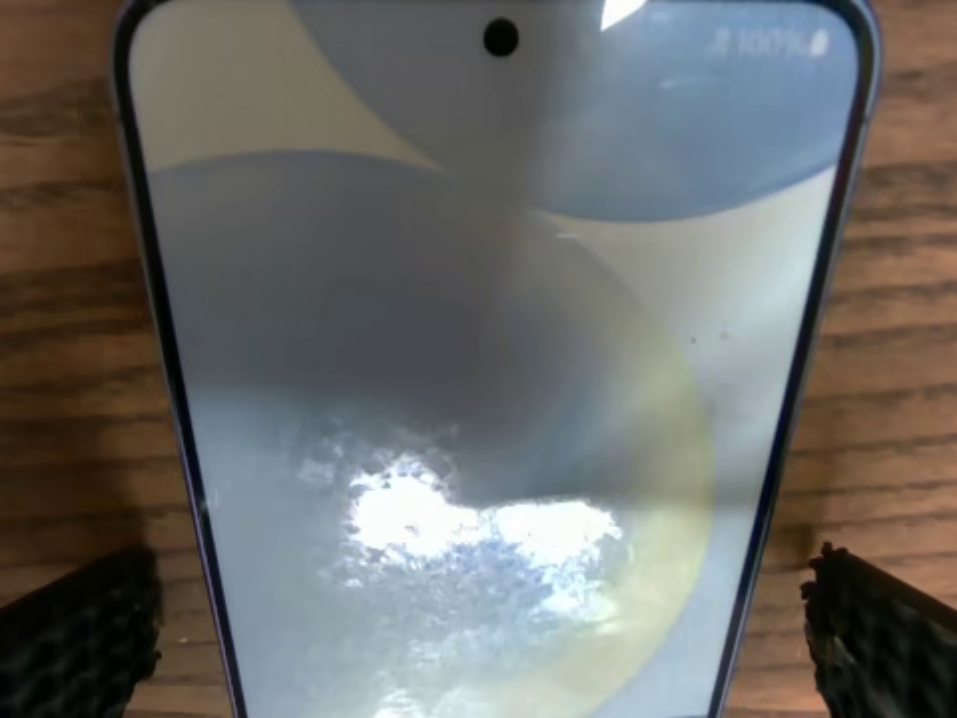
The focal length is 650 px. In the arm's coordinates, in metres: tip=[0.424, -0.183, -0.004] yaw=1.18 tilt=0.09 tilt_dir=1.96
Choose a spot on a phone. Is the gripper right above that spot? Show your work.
Phone: pixel (489, 200)
Spot straight below the gripper: (455, 589)
Offset right in the image ~ 0.004 m
Offset up in the image ~ 0.057 m
Image right, in the arm's axes = (cos(yaw), sin(yaw)) = (cos(1.18), sin(1.18)) = (0.381, 0.925)
Image up, in the arm's axes = (-sin(yaw), cos(yaw)) = (-0.925, 0.381)
Move = offset right * image right + offset up * image up = 0.004 * (0.381, 0.925) + 0.057 * (-0.925, 0.381) = (-0.051, 0.025) m
Goal = tip + move = (0.424, -0.183) + (-0.051, 0.025) = (0.373, -0.158) m
Distance to move = sqrt((-0.051)**2 + 0.025**2) = 0.057 m
Lined up (within 0.02 m)? 0.057 >= 0.02, so no
